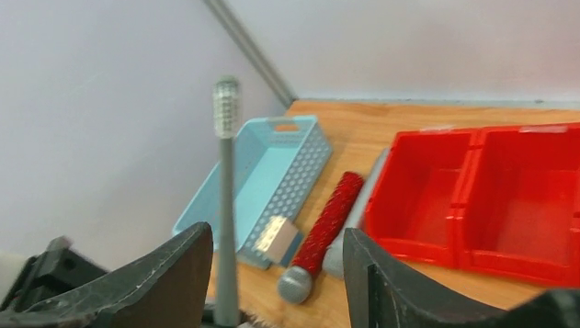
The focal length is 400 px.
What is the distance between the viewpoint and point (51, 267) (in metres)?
0.220

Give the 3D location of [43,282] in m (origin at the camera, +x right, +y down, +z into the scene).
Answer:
(-0.139, 0.067, 0.219)

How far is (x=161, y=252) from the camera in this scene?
0.109 metres

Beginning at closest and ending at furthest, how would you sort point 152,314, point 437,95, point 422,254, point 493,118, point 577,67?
point 152,314
point 422,254
point 577,67
point 493,118
point 437,95

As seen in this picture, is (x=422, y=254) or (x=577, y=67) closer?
(x=422, y=254)

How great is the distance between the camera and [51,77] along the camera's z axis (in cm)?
69.0

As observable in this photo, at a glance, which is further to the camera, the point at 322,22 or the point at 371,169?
the point at 322,22

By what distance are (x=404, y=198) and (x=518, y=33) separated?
270mm

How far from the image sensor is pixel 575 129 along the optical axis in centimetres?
43.4

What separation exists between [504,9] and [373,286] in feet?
1.821

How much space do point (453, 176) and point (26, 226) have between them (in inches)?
28.34

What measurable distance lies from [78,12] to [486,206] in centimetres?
73.1

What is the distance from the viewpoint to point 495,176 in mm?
519

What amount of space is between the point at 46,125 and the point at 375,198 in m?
0.577

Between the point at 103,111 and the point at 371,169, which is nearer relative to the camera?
the point at 371,169

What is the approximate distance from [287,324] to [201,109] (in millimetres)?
509

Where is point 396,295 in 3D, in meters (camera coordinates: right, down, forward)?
(0.021, 0.026, 0.078)

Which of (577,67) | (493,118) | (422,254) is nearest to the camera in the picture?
(422,254)

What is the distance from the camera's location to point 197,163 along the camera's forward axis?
88.9cm

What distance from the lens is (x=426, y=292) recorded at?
80mm

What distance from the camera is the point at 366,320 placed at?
95 mm

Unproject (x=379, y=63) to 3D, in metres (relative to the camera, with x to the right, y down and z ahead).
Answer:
(0.164, -0.184, 0.736)

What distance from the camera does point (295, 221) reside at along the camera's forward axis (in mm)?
703
